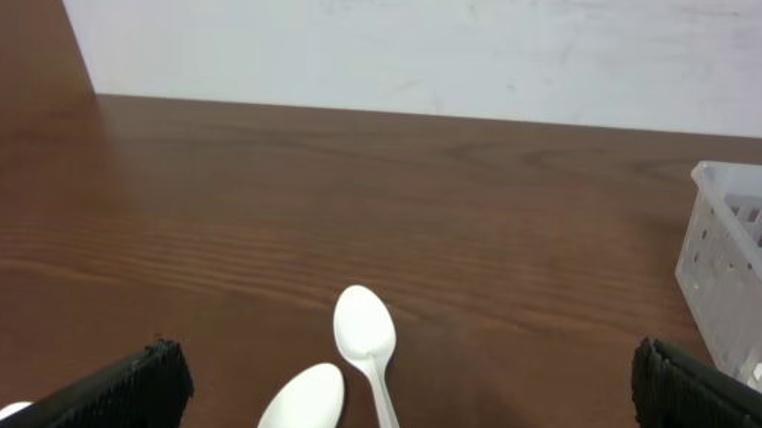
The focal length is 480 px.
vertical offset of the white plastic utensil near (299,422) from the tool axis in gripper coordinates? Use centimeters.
You'd move 14.6cm down.
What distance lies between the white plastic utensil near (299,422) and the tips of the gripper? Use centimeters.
I estimate 18.7cm.
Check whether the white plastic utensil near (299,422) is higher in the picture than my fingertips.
No.
